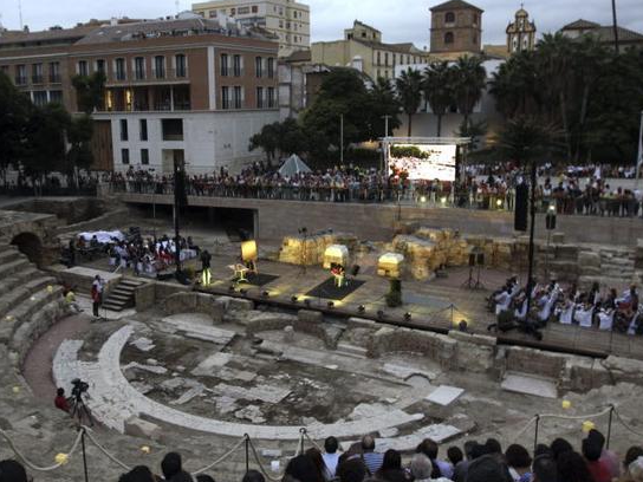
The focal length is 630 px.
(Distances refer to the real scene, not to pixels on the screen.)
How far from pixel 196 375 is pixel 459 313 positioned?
8.66 m

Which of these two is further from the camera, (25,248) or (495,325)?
(25,248)

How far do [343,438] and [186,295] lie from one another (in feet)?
35.6

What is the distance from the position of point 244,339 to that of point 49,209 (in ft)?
70.2

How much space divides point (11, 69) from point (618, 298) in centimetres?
5162

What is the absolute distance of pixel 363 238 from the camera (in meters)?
32.6

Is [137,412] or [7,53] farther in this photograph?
[7,53]

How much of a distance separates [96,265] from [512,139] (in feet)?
59.9

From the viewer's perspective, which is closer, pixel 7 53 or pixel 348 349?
pixel 348 349

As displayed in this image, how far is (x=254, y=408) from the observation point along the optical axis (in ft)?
51.6

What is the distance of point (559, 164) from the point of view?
139 feet

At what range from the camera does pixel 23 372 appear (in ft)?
56.7

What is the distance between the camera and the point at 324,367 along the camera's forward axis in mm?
18273

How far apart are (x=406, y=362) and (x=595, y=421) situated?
623 centimetres

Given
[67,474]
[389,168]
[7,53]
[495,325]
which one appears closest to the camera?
[67,474]

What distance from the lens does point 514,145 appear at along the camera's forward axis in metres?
24.1

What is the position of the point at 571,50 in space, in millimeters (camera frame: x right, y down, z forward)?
(16958, -13037, 44516)

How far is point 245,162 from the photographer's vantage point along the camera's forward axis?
51414 mm

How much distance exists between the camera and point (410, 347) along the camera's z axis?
1920 centimetres

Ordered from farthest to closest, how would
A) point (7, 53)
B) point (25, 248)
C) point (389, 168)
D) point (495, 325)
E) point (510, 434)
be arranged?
point (7, 53)
point (389, 168)
point (25, 248)
point (495, 325)
point (510, 434)

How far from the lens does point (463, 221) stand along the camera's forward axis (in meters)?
30.8

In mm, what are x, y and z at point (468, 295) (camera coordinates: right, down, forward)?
(5190, 1947, 22966)

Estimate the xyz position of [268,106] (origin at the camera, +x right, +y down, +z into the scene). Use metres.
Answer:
(-4.62, -11.71, 54.74)
